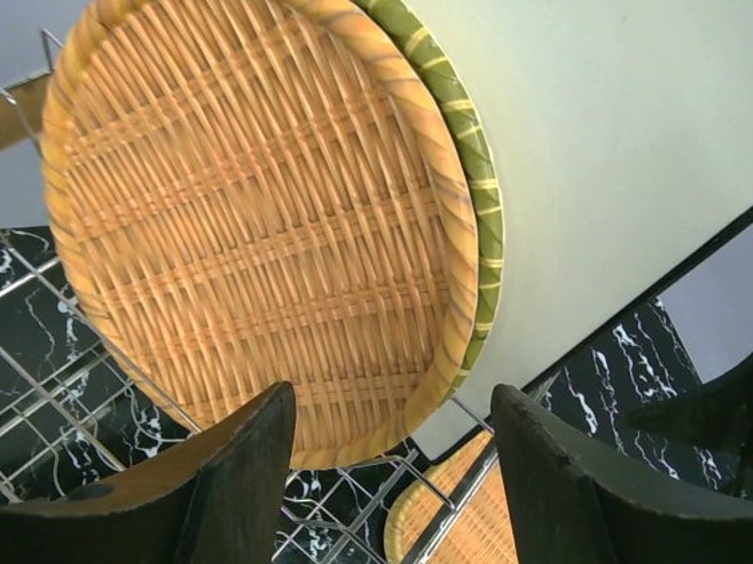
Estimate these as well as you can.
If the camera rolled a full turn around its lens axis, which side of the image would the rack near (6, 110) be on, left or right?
left

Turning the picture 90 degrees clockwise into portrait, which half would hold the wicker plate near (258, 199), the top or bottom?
top

